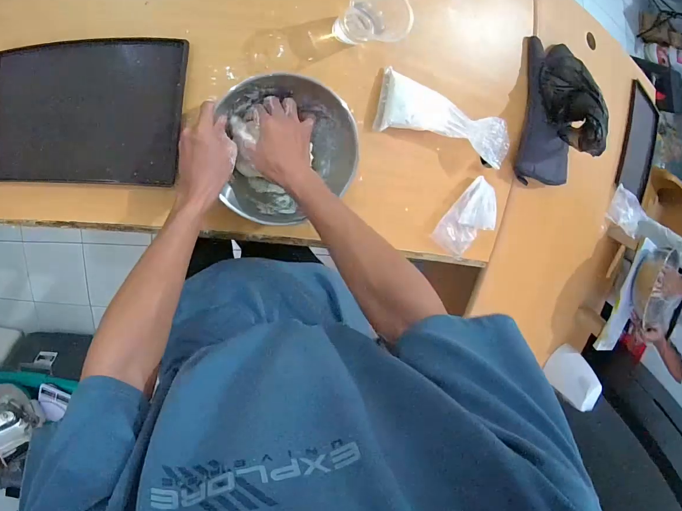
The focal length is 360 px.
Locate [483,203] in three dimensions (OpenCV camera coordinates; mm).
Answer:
(291, -104, 680)

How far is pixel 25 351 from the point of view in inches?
39.61

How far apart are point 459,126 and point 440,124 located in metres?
0.036

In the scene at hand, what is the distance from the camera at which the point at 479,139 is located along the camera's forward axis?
1.921ft

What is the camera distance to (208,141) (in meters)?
0.423

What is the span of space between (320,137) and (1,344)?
154.1 cm

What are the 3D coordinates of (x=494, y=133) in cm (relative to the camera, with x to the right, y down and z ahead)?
(29.2, -22.3, 59.5)

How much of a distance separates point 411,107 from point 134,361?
54.2cm

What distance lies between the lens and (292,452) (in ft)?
0.732

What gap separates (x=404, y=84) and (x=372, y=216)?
24.3cm

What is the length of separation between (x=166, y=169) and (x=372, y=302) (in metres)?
0.366

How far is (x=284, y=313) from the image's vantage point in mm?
456

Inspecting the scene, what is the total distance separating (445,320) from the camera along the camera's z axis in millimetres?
336

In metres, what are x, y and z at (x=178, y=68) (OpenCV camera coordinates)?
(-0.233, -0.296, 0.459)

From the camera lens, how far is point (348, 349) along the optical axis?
1.125 feet

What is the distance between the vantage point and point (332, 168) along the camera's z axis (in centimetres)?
55.0

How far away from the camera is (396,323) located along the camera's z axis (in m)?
0.383
